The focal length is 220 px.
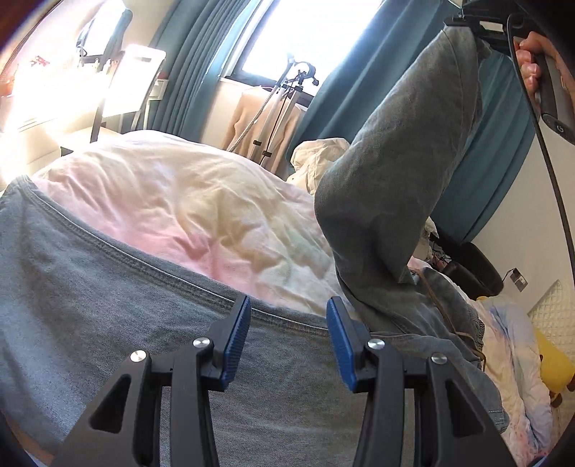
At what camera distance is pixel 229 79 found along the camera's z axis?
1.151 m

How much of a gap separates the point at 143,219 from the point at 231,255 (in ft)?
0.419

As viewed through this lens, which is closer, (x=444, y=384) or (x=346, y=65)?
(x=444, y=384)

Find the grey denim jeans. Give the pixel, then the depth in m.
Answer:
(108, 305), 0.127 m

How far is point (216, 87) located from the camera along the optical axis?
1178mm

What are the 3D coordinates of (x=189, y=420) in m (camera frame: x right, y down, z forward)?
(-0.026, 0.047, 0.041)

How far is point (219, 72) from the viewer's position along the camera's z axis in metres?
1.091

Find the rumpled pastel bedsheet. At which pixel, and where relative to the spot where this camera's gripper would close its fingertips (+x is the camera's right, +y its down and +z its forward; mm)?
(201,216), offset (-115, -75, 150)

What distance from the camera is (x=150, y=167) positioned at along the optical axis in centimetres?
29.7

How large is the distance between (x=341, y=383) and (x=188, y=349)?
186 millimetres

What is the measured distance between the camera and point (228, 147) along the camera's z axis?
1.330 m

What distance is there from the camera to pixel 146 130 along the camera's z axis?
0.404 metres

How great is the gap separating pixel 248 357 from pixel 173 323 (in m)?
0.070

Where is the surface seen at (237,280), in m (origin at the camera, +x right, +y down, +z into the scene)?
(-0.058, 0.041, 0.249)

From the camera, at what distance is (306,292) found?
0.933ft

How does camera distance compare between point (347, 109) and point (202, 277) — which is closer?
point (202, 277)

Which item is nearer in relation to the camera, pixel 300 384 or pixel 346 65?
pixel 300 384

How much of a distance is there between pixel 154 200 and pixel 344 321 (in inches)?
11.47

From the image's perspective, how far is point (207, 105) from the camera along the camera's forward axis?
48.63 inches
